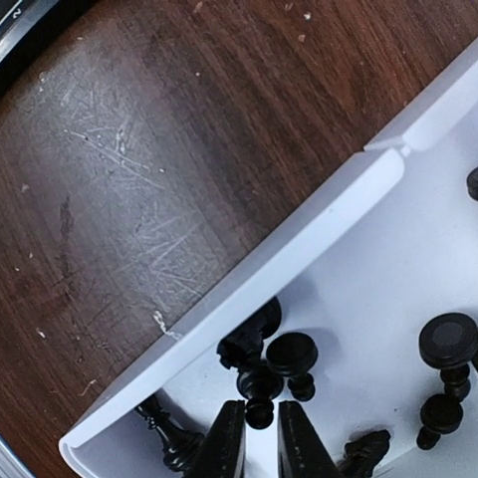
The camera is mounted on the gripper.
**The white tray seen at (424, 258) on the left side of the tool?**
No.

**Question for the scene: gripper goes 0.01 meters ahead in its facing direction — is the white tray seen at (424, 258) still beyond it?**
Yes.

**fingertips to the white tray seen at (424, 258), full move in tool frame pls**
It's 4.9 centimeters right, 4.4 centimeters up and 2.0 centimeters forward in the gripper's frame.

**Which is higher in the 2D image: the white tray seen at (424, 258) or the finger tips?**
The white tray seen at (424, 258) is higher in the 2D image.

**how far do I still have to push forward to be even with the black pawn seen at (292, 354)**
1.0 centimeters from the fingertips.

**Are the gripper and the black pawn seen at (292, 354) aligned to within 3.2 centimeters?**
Yes.

